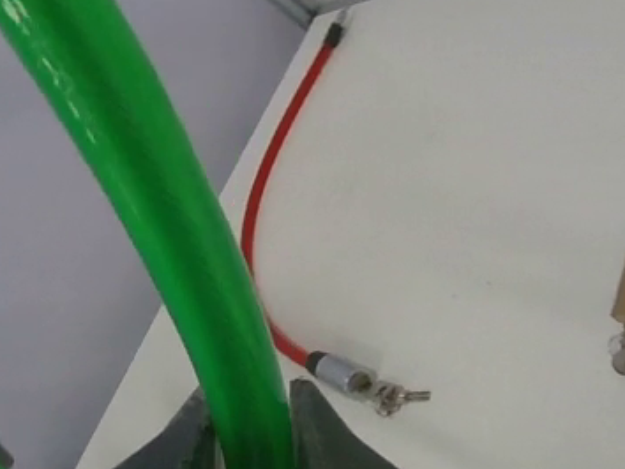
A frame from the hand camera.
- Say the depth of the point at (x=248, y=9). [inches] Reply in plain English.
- The z-distance from the camera to the point at (x=248, y=9) is 37.3 in.
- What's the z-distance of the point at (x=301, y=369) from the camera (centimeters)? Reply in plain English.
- The point at (x=301, y=369) is at a depth of 55.8 cm.
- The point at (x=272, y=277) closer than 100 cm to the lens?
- yes
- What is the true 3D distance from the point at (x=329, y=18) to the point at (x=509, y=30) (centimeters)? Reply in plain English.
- The 3D distance between the point at (x=329, y=18) and the point at (x=509, y=30) comes to 34.8 cm.
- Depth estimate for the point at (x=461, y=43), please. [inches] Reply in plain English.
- The point at (x=461, y=43) appears at a camera distance of 24.6 in.
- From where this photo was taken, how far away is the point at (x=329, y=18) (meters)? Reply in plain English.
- Measured from the camera, the point at (x=329, y=18) is 0.884 m away.
